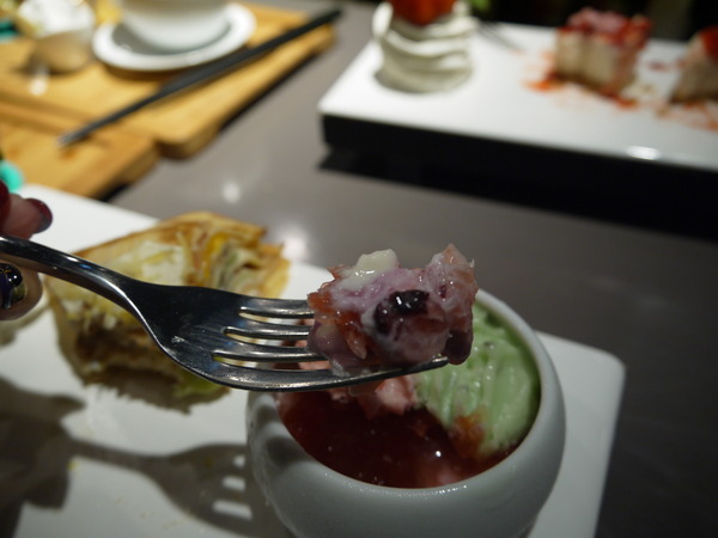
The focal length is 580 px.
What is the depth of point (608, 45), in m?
0.38
